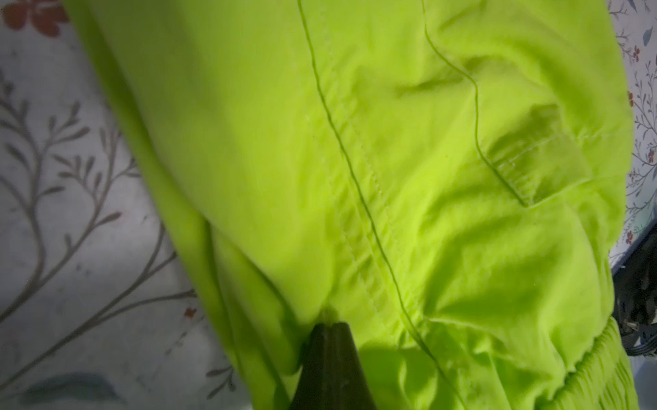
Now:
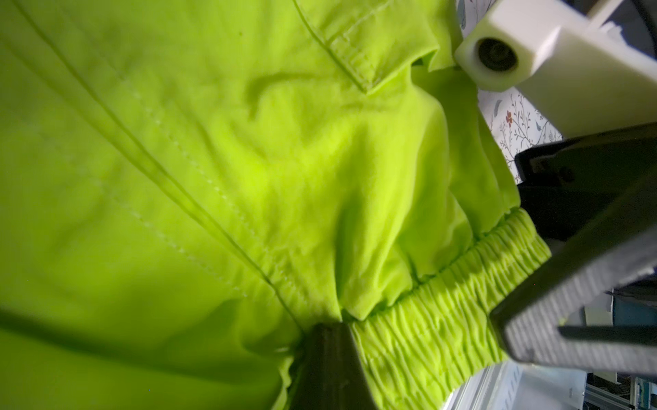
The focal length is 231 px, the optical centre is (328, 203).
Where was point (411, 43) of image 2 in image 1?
moved
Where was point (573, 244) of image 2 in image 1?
moved
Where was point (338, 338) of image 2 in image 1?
on the gripper
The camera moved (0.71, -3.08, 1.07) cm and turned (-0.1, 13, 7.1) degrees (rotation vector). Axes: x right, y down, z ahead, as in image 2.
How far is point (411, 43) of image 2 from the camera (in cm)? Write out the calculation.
In image 1: it moved, so can't triangulate
Depth: about 9.6 cm
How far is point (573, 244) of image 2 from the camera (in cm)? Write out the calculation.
In image 1: it moved, so can't triangulate
Depth: about 7.3 cm
